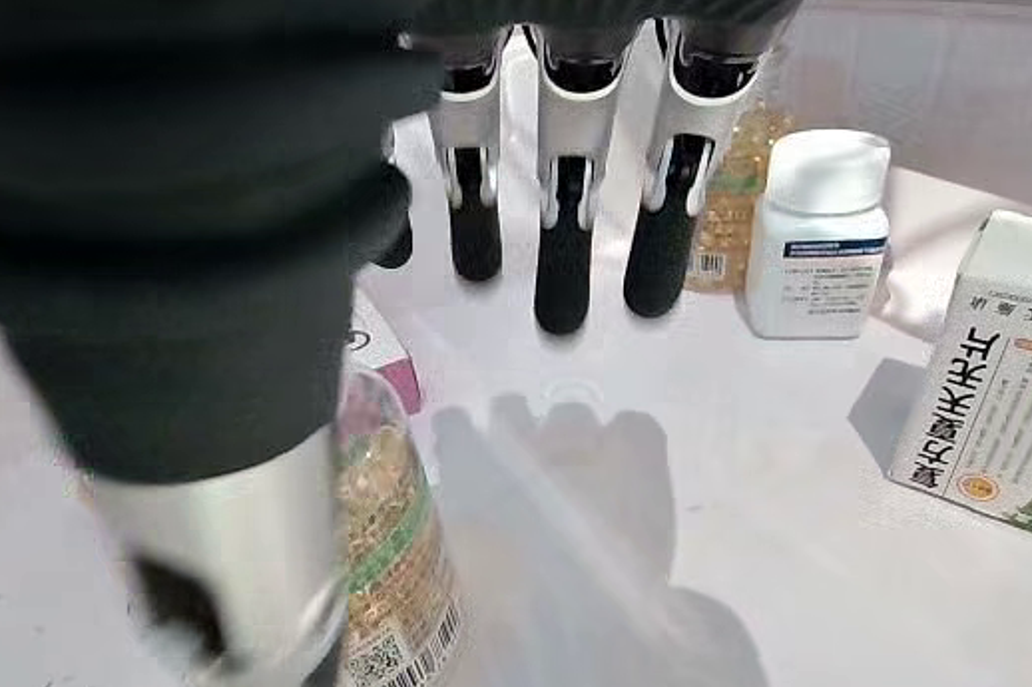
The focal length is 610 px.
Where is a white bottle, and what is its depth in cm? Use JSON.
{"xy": [815, 231], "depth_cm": 21.2}
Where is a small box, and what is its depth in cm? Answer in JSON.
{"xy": [1027, 371], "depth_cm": 14.0}
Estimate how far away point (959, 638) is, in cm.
14.3
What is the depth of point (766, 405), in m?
0.210
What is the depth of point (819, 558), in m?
0.164
